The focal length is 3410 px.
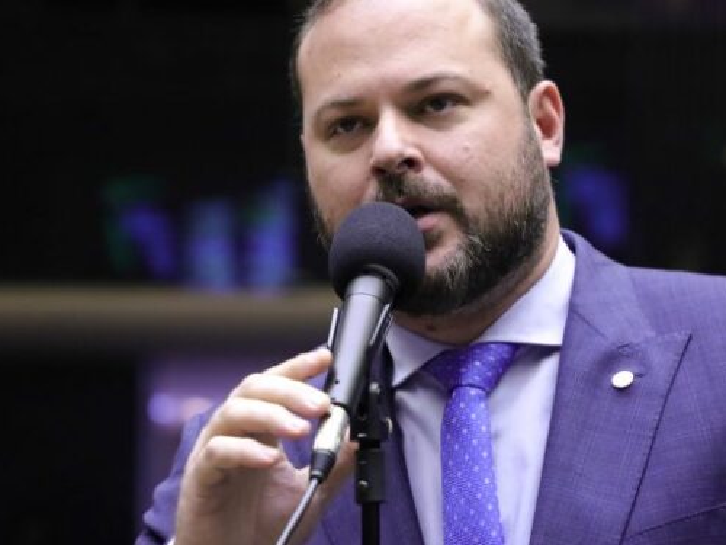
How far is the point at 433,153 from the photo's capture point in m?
4.44

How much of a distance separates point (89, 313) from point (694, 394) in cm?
915

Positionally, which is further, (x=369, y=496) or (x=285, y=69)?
(x=285, y=69)

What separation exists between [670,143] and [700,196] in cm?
23

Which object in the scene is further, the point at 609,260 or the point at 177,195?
the point at 177,195

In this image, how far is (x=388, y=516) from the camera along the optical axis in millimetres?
4476

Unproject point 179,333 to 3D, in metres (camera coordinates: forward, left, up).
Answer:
(13.40, 0.72, -0.24)

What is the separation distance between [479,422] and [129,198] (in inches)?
343

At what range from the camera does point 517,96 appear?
479 cm

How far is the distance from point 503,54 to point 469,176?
0.36 m

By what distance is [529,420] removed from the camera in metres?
4.55

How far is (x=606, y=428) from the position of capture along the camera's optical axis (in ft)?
14.4

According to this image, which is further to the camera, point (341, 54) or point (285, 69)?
point (285, 69)

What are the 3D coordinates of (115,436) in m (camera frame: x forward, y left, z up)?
(14.25, 1.03, -0.68)

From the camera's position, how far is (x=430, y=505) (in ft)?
14.9

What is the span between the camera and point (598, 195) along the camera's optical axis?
12.7 metres

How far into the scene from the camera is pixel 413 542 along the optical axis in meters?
4.43

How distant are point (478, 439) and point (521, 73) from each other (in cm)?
67

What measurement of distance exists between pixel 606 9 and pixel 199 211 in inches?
68.3

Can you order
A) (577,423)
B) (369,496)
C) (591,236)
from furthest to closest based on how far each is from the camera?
(591,236) → (577,423) → (369,496)

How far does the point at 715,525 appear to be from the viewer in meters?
4.18

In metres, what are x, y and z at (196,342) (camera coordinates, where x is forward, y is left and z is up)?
(13.38, 0.65, -0.27)

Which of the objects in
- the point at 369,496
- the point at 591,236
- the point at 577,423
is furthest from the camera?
the point at 591,236
